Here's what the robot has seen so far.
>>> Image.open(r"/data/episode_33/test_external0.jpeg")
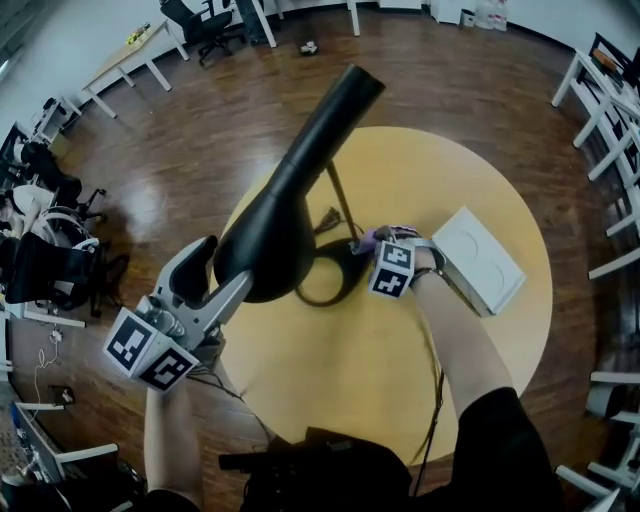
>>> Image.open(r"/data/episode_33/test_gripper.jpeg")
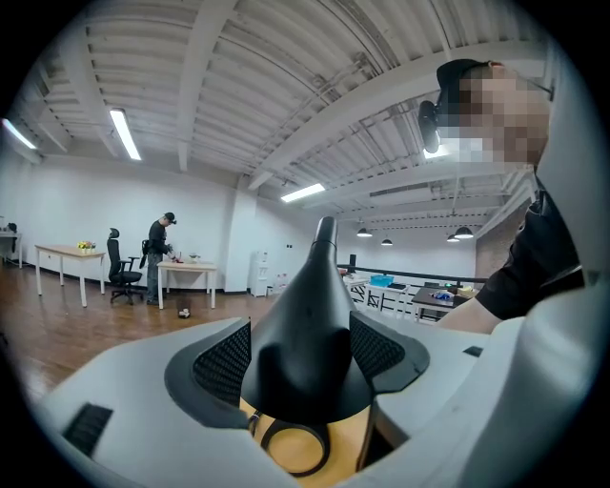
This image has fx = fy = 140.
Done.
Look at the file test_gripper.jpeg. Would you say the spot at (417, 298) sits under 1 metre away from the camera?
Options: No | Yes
No
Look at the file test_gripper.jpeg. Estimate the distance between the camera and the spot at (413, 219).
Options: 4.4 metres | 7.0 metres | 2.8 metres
4.4 metres
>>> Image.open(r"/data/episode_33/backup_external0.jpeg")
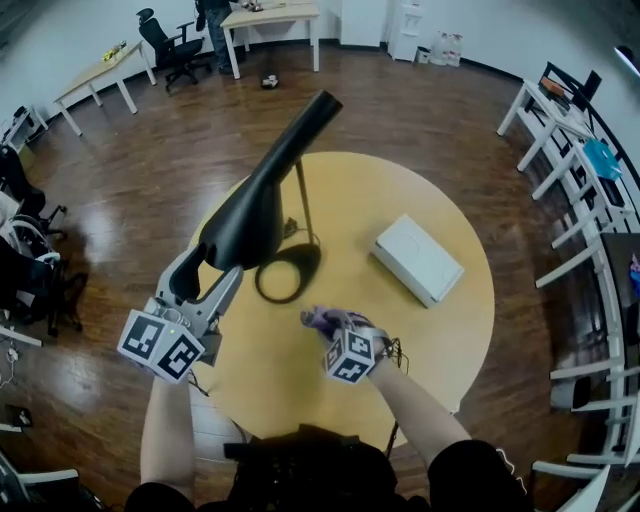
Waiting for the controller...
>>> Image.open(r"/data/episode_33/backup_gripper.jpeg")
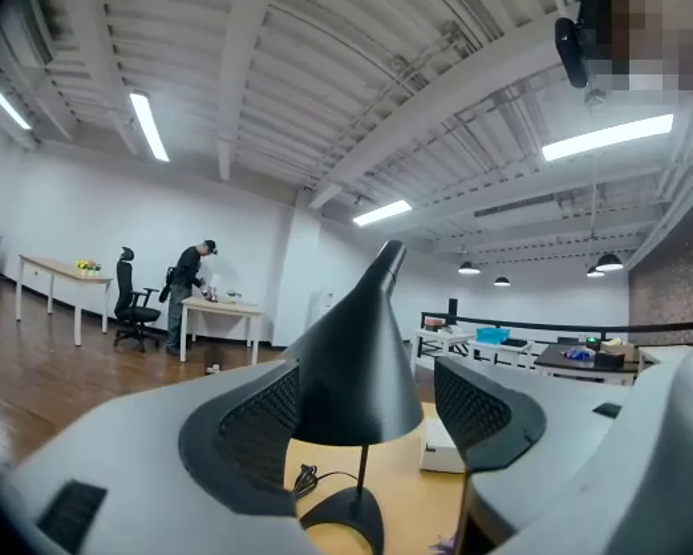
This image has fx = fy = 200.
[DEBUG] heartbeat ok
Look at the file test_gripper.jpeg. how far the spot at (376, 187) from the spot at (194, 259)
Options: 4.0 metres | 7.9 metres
4.0 metres
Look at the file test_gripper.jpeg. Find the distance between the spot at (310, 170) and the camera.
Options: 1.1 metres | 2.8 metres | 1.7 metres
2.8 metres
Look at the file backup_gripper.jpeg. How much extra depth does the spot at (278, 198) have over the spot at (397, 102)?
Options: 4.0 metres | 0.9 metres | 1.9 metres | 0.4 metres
1.9 metres
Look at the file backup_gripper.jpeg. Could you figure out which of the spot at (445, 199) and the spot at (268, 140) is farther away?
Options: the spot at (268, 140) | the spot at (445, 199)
the spot at (445, 199)
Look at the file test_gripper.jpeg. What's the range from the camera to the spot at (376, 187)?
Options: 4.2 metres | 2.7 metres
2.7 metres
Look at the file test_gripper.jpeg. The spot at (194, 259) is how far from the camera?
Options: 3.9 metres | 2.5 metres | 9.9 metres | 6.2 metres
2.5 metres
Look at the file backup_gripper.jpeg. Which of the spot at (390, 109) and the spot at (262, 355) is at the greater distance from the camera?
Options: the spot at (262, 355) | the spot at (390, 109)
the spot at (262, 355)
